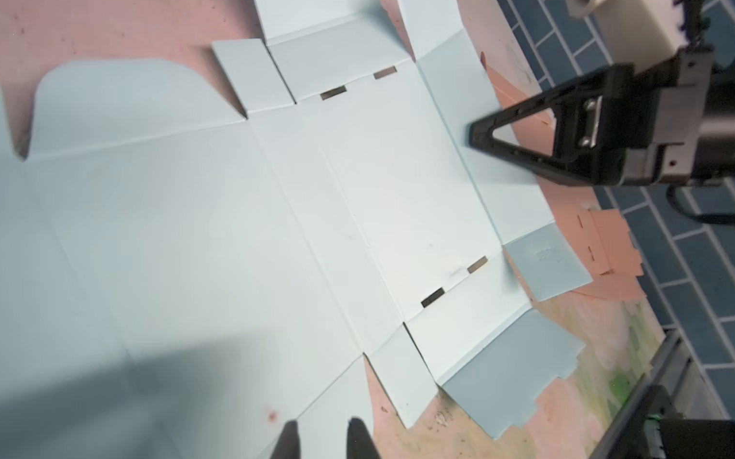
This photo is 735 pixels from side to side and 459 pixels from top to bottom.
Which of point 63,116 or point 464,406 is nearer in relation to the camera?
point 63,116

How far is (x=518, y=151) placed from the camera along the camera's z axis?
9.70 inches

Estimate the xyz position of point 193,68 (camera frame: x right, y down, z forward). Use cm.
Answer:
(-10.2, -8.7, 18.0)

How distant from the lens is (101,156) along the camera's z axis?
131 millimetres

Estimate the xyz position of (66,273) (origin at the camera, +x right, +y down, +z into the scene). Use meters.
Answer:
(-0.116, 0.015, 0.108)

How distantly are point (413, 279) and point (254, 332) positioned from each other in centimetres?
11.2

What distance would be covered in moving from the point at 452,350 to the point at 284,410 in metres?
0.126

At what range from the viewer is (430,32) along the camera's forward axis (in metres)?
0.253

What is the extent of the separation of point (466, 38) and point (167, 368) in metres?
0.275

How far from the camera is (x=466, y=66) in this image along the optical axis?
0.258 m

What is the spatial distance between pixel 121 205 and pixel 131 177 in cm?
1.4

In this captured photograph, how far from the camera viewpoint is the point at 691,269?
1.960 feet

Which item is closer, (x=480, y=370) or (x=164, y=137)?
(x=164, y=137)

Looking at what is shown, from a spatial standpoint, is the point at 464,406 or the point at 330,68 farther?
the point at 330,68

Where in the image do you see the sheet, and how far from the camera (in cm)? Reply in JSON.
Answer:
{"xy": [221, 231], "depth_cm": 15.4}

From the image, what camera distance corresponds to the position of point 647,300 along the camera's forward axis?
2.092ft

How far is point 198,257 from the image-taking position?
0.142 meters

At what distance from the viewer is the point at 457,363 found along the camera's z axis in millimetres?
227
